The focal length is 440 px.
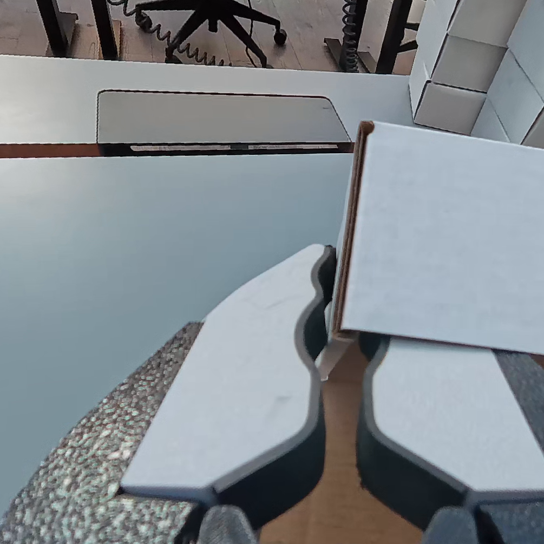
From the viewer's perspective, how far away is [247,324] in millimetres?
95

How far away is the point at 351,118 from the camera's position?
521mm

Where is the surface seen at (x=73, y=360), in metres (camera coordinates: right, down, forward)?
(-0.119, 0.057, 0.297)

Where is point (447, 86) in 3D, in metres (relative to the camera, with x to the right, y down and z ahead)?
(0.208, -0.212, 0.483)

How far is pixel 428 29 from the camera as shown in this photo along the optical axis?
0.501 metres

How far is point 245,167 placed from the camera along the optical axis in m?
0.439

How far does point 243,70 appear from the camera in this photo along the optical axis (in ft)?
1.847

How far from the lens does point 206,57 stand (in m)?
2.035

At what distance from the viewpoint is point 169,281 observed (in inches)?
13.51

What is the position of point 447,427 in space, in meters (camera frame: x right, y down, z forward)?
(0.029, 0.026, 0.067)

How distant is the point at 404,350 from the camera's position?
8.3 centimetres

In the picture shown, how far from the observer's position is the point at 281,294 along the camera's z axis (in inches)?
4.09
